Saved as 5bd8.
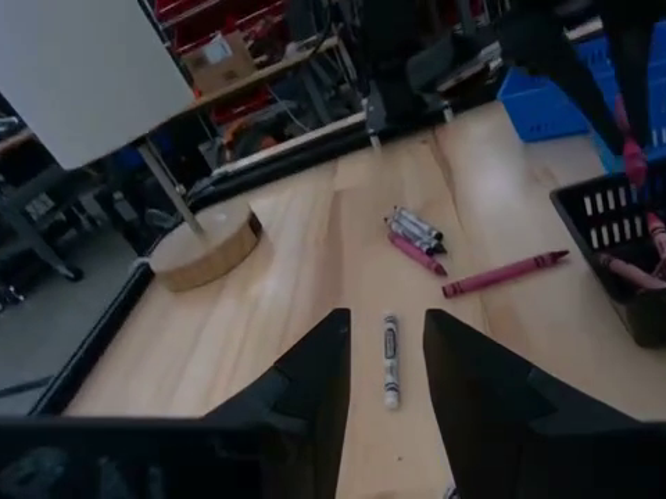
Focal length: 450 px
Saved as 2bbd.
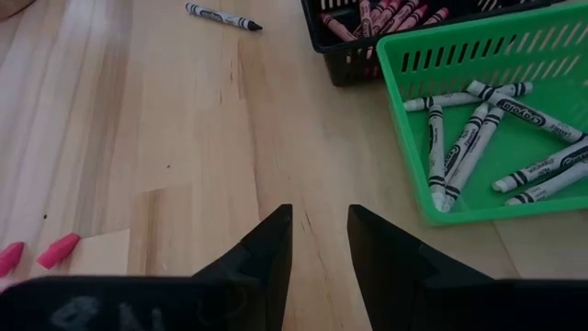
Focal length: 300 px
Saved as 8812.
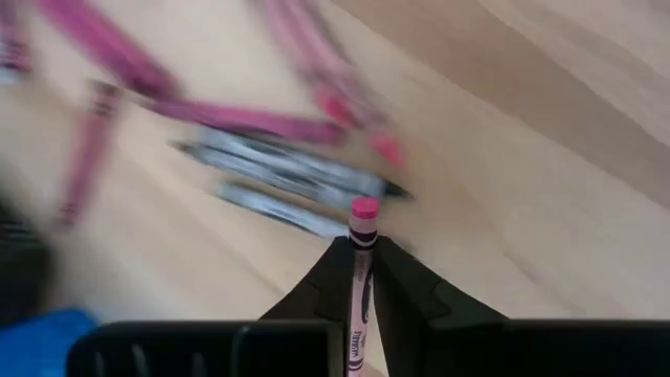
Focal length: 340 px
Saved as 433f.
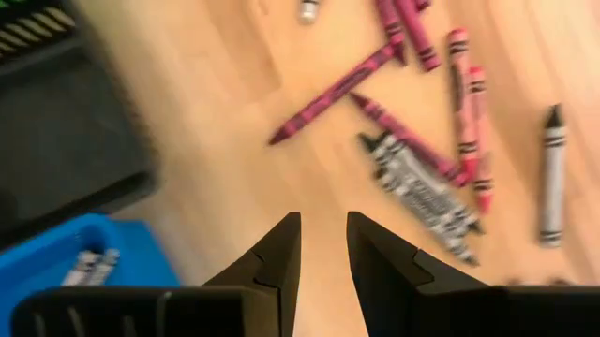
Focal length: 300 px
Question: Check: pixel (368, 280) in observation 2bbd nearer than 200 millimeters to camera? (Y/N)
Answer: Y

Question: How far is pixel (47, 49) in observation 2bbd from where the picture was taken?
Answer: Along the camera's viewing axis, pixel (47, 49) in observation 2bbd is 316 millimeters out.

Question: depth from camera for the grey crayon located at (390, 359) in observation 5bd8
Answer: The grey crayon located at (390, 359) in observation 5bd8 has a depth from the camera of 300 millimeters.

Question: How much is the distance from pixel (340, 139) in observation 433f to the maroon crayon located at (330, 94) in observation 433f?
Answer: The Euclidean distance from pixel (340, 139) in observation 433f to the maroon crayon located at (330, 94) in observation 433f measures 28 millimeters.

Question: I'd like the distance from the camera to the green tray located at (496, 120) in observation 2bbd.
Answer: Looking through the camera, the green tray located at (496, 120) in observation 2bbd is about 191 millimeters away.

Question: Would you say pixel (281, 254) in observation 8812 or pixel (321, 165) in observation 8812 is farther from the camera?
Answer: As for pixel (281, 254) in observation 8812 and pixel (321, 165) in observation 8812, the farther away is pixel (281, 254) in observation 8812.

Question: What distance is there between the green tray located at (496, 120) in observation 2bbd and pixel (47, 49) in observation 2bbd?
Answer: The vector from the green tray located at (496, 120) in observation 2bbd to pixel (47, 49) in observation 2bbd has a length of 427 millimeters.

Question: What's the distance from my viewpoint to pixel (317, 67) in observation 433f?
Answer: In camera coordinates, pixel (317, 67) in observation 433f has a depth of 180 millimeters.

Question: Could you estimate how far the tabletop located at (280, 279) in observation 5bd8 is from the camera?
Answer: The tabletop located at (280, 279) in observation 5bd8 is at a depth of 454 millimeters.

